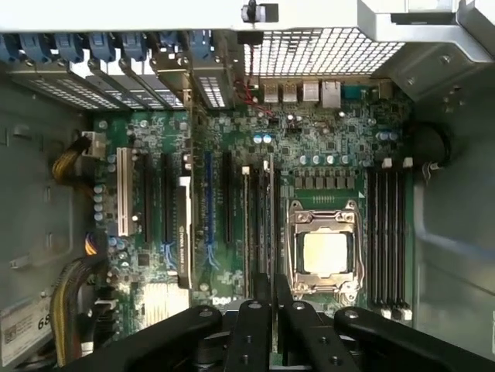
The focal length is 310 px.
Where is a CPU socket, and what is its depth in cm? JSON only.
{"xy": [323, 240], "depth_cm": 30.1}
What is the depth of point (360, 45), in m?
0.20
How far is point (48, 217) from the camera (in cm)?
24.9
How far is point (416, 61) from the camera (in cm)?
21.1
